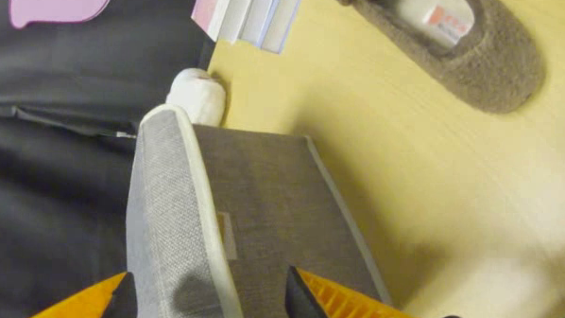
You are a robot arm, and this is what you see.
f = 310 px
Where along the depth axis is the point at (404, 182), counting from the camera, in inches?
About 9.4 inches.
In this picture, how far from the camera is the point at (309, 263), in inches?
About 8.3 inches.
does the point at (91, 20) sit closer to the lens than the point at (63, 291) does
No.
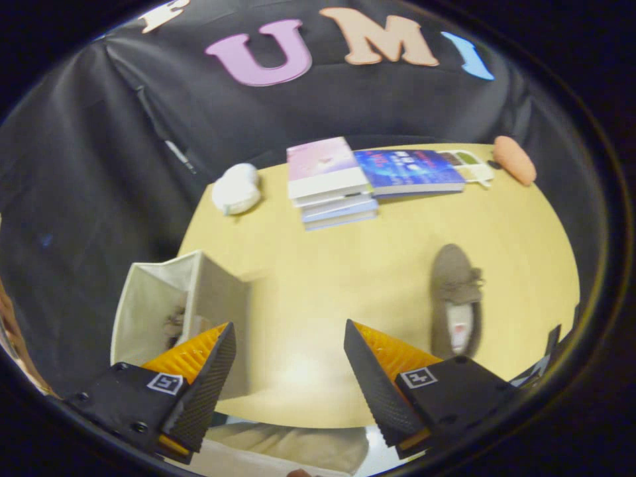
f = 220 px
Where along the depth axis is the point at (403, 200), counting from the camera, in inches?
About 19.1 inches.
In this picture, how far from the camera is the point at (212, 91), in inches?
About 19.9 inches.
does the point at (285, 407) sit closer to the lens than the point at (322, 173) does
Yes.
